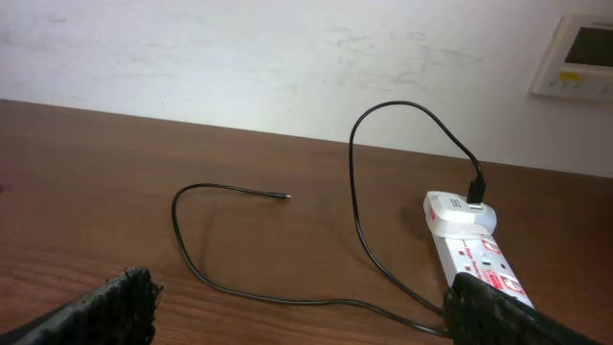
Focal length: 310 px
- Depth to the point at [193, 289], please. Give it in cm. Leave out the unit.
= 29.1
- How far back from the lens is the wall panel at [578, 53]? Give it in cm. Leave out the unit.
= 50.3
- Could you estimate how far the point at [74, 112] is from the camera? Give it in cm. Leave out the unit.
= 63.9
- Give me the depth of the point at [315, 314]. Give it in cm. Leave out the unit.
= 27.9
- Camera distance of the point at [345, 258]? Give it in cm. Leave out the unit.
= 34.5
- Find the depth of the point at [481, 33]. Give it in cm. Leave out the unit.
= 51.0
